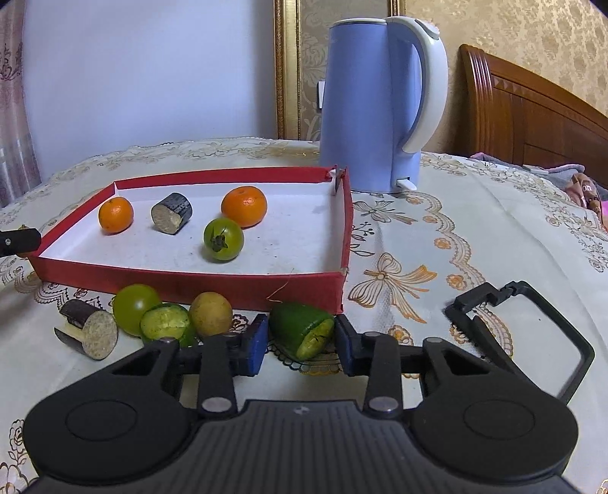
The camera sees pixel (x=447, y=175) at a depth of 16.8 in.
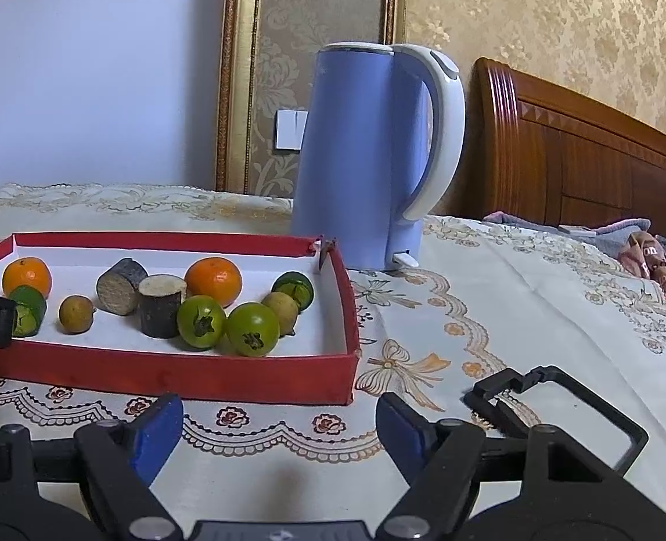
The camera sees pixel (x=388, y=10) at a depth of 34.7 in.
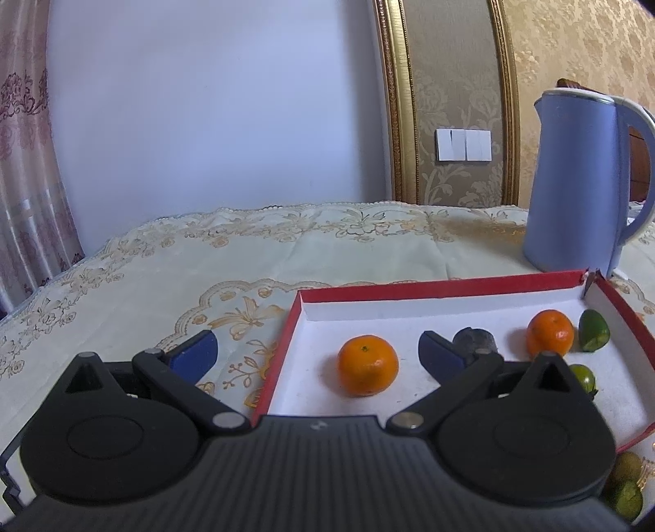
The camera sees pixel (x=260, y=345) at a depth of 10.4 in.
